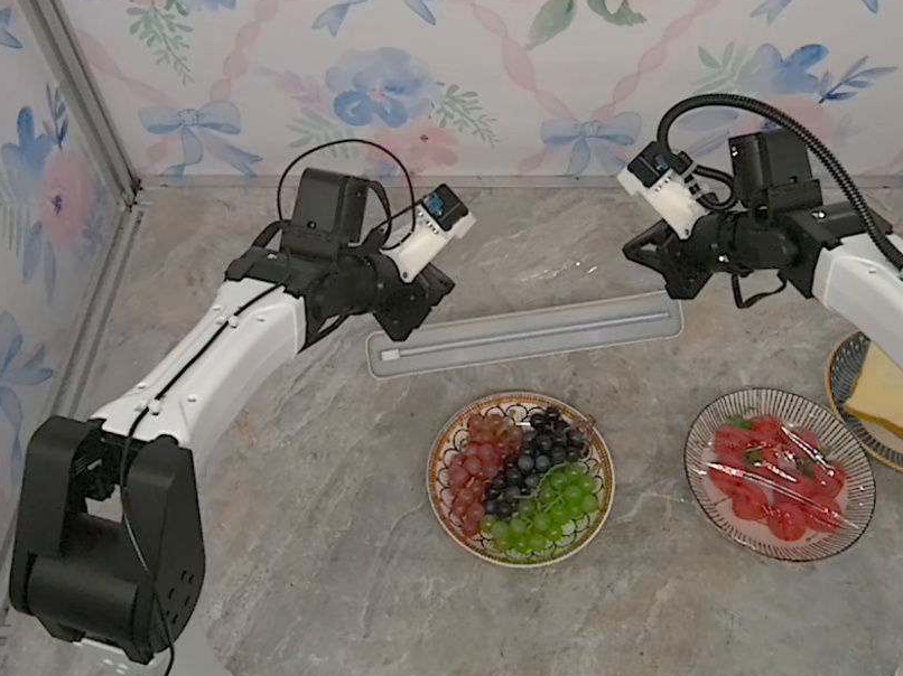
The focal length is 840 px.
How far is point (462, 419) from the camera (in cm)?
95.4
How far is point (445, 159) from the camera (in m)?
1.242
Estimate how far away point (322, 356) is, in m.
1.048
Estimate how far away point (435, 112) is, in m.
1.179
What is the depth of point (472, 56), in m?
1.109
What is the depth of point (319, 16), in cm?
106.3
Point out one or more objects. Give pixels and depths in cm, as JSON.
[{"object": "round plate with grapes", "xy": [512, 470], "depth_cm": 90.4}, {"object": "glass bowl with striped rim", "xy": [781, 448], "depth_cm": 95.4}, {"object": "mixed colour grapes", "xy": [511, 470], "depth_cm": 90.2}]
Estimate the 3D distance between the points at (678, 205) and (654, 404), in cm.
30.0
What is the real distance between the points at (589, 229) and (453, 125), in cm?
24.6
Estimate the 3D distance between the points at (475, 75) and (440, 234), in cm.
42.2
